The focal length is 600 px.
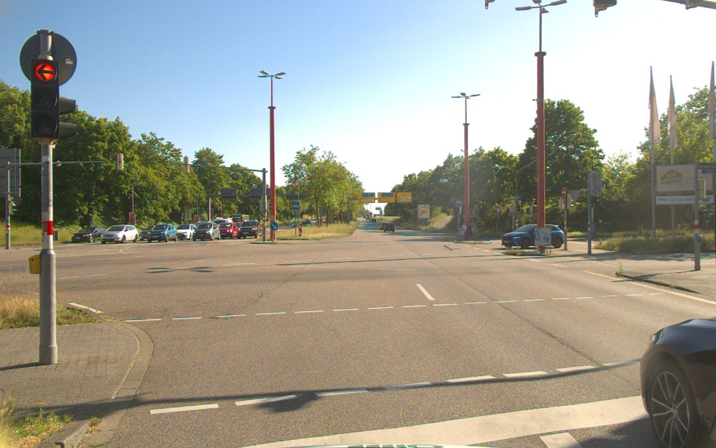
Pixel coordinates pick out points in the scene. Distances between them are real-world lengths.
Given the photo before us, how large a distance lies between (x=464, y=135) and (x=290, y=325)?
47684 millimetres

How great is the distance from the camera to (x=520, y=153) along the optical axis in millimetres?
72015

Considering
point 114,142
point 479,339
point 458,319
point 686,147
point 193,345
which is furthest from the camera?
point 114,142

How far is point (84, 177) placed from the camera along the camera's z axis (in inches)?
2430

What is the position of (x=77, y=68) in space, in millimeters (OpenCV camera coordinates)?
(-3233, -1636, 6802)

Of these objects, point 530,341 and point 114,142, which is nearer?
point 530,341

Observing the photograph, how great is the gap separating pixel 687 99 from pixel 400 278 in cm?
3243

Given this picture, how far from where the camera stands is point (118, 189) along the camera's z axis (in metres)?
71.1

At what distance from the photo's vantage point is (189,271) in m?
18.9

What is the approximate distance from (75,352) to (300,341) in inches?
107

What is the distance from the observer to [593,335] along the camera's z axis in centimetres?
857

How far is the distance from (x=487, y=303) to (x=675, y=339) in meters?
7.86

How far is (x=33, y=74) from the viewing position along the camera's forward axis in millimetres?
6676

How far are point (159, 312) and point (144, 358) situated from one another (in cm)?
382

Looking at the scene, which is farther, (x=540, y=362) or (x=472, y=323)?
(x=472, y=323)

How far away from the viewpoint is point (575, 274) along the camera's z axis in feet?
59.7

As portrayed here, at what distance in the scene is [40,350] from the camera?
24.1 feet

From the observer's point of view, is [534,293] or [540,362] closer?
[540,362]

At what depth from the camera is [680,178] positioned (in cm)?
3467

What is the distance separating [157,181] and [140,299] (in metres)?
67.7

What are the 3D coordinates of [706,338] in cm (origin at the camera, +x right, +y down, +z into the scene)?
(214, 70, 376)

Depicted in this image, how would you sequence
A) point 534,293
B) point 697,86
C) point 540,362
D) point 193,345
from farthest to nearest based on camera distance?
point 697,86 > point 534,293 > point 193,345 > point 540,362

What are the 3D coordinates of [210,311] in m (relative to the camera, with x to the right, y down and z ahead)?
(-2.73, 1.53, 10.70)
